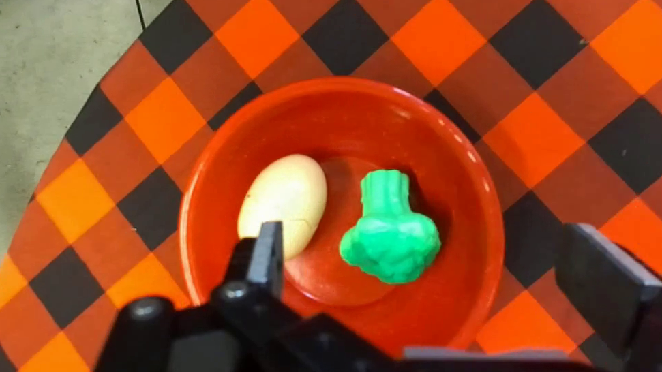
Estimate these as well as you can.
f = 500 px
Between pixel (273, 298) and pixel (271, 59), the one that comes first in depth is pixel (273, 298).
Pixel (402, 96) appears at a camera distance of 245 mm.
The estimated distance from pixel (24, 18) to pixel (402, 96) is 1176 mm.
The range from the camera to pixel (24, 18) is 1111 mm.
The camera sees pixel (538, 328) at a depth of 284 mm.
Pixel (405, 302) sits 280 mm from the camera.
